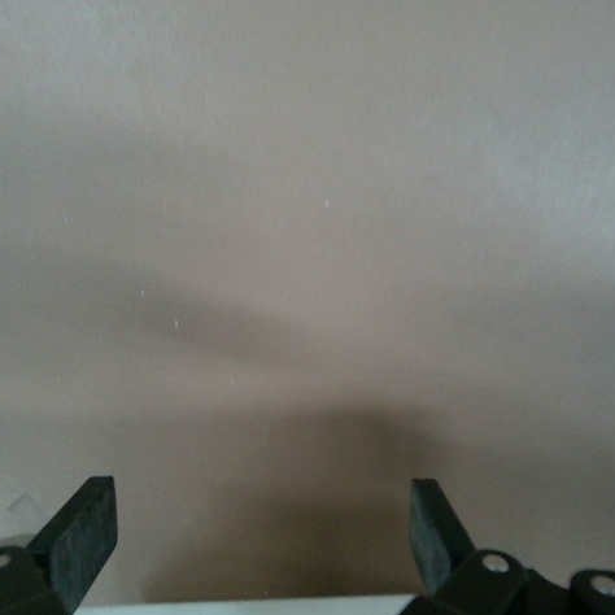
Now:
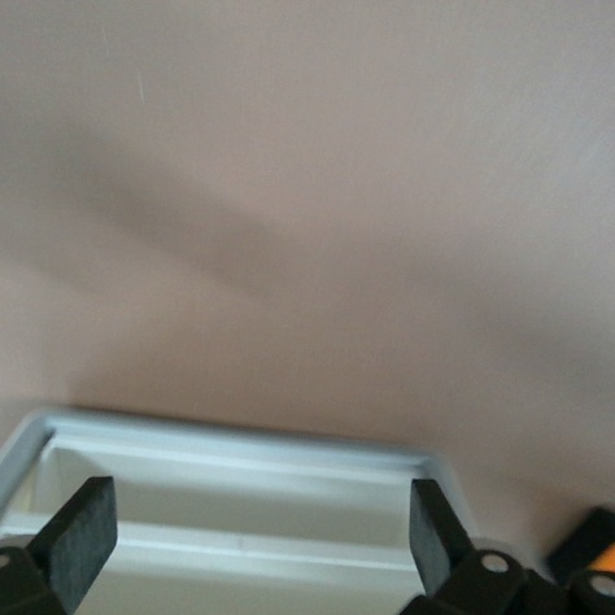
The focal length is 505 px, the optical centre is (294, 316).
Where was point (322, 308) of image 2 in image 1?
[371, 487]
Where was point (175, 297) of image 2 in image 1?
[233, 498]
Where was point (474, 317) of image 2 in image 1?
[520, 472]
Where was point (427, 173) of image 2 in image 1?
[442, 355]
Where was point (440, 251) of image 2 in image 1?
[471, 418]
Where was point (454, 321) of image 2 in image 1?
[502, 479]
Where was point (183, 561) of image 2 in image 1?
out of view
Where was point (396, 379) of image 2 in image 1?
hidden
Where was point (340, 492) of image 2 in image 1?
out of view
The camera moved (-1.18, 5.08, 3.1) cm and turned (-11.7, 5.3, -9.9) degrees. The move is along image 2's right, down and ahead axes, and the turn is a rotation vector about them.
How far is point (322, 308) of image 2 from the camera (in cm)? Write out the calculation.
Same point in image 1: (371, 487)
Lens distortion: small
Corrected for the turn = (371, 487) rotated by (11.7, -5.3, 9.9) degrees = (301, 384)
Shift in y = 384 - 308 = 76 px
Pixels from centre = 384 - 316 = 68 px
Depth = (focal length * move down - pixels from centre * move ahead) / shift = (505 * 5.08 - 68 * 3.1) / 76 = (2565.4 - 210.8) / 76 = 2354.6 / 76 = 31.0 cm
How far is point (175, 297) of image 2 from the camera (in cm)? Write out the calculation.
Same point in image 1: (233, 498)
Lens distortion: small
Corrected for the turn = (233, 498) rotated by (11.7, -5.3, 9.9) degrees = (168, 374)
Shift in y = 374 - 297 = 77 px
Pixels from centre = 374 - 316 = 58 px
Depth = (focal length * move down - pixels from centre * move ahead) / shift = (505 * 5.08 - 58 * 3.1) / 77 = (2565.4 - 179.8) / 77 = 2385.6 / 77 = 31.0 cm
